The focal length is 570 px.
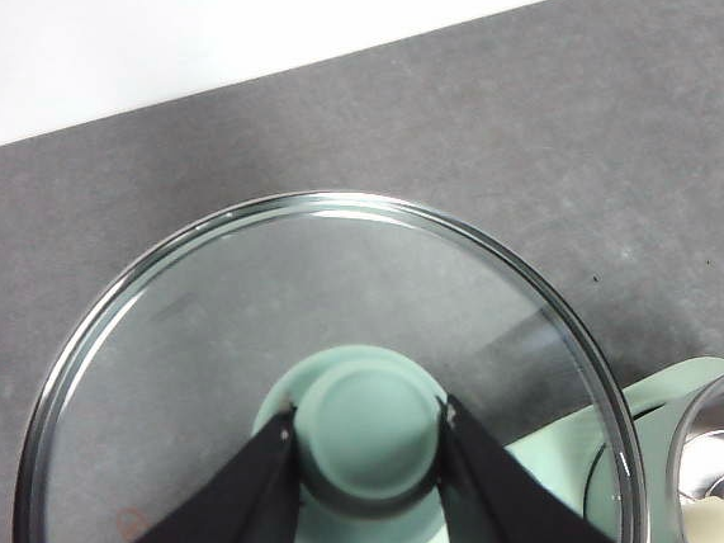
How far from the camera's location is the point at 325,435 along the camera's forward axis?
0.347 ft

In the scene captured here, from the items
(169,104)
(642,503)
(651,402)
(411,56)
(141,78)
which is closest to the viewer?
(642,503)

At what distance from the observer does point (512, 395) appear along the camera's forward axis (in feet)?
1.319

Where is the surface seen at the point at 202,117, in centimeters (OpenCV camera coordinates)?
(-13.6, -13.1, 49.5)

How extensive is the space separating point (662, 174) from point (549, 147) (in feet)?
0.337

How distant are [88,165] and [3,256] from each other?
9.4 centimetres

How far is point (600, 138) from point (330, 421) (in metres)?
0.496

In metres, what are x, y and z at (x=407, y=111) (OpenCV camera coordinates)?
(0.041, -0.145, 0.521)

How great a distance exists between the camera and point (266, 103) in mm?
509

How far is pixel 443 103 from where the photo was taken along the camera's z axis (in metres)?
0.528

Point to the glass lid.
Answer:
(323,382)

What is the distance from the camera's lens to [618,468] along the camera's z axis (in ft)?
0.499

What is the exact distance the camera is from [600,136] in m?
0.527

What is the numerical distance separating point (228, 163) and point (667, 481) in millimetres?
378

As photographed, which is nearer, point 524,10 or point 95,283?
point 95,283

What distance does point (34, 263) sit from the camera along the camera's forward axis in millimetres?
423

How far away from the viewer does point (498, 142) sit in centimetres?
51.4

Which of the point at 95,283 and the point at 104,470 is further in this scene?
the point at 95,283
